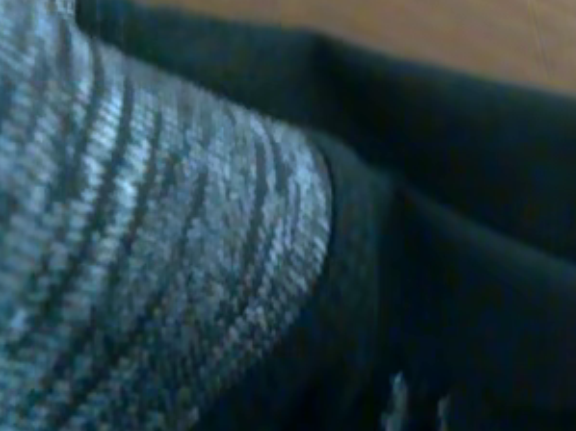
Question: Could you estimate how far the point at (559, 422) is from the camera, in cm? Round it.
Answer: 12 cm.

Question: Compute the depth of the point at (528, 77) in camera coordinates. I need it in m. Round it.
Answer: 0.11 m.

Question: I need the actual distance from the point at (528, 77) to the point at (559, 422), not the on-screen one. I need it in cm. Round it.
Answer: 7 cm.

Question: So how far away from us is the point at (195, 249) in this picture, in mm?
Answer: 96 mm.

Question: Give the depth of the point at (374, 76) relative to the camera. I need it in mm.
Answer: 110 mm.

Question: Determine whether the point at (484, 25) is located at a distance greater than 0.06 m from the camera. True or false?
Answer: True.

